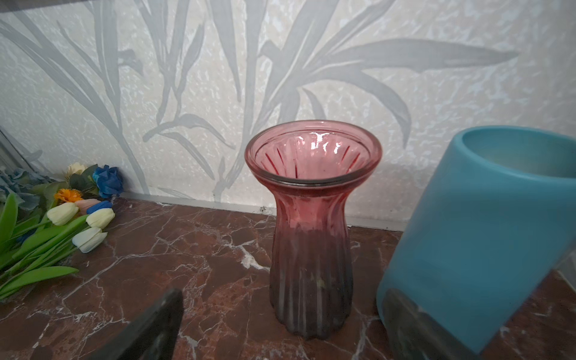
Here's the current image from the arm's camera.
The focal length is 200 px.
Prompt: Is the target, the blue vase at <483, 233>, left or right of where the fingers are? Return JSON.
Response: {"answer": "right"}

Prompt: What's the approach distance from the fingertips to the blue vase at <483, 233> (centimeters)? Round it. Return JSON.
Response: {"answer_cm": 4}

